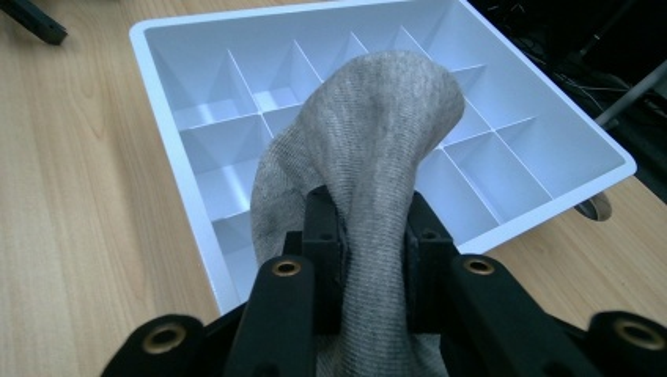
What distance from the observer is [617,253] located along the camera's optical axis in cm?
31.1

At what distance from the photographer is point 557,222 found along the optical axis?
1.045 ft

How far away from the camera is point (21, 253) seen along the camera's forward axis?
21.9 cm

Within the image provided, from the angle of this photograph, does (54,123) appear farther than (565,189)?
No

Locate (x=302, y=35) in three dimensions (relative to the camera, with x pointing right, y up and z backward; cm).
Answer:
(-2.6, 13.4, -29.8)

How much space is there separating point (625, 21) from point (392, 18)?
1803 millimetres

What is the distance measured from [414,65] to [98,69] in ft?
1.091

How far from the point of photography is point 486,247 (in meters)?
0.192

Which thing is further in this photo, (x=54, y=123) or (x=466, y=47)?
(x=466, y=47)

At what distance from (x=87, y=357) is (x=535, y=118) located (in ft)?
1.244

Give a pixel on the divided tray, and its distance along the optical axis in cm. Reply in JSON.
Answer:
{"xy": [181, 148], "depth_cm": 18.9}

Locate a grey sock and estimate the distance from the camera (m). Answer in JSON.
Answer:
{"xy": [370, 148], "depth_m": 0.090}

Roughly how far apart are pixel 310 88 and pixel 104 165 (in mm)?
176

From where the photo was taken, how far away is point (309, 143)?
109mm

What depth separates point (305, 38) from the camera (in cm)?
30.2

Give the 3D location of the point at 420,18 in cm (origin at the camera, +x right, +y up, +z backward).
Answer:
(8.9, 17.2, -34.4)

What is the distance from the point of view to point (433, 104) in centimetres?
9.2

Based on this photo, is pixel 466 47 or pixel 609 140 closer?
pixel 609 140

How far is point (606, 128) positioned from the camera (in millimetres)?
1397
